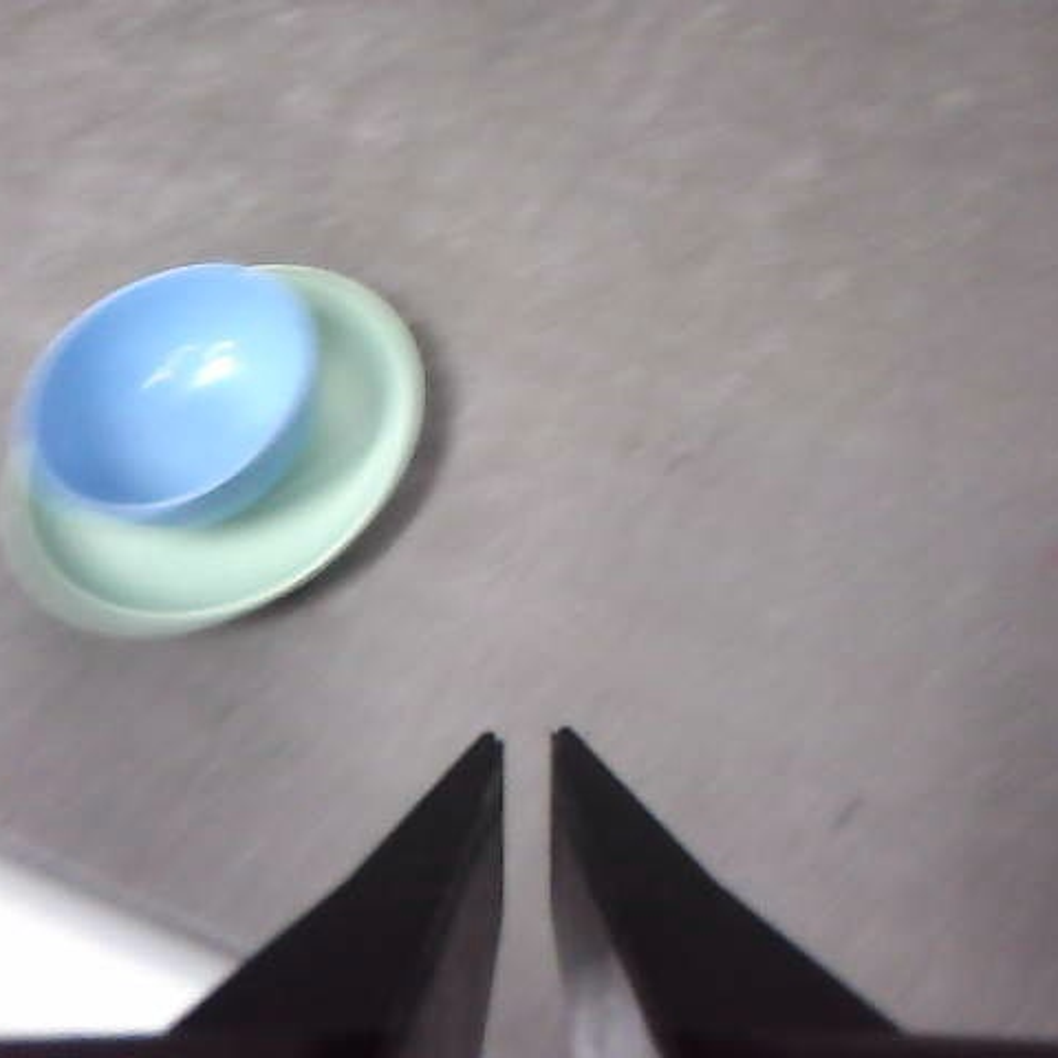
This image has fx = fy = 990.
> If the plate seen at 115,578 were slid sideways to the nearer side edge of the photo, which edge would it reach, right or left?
Left
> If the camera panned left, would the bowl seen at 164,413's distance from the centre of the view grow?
No
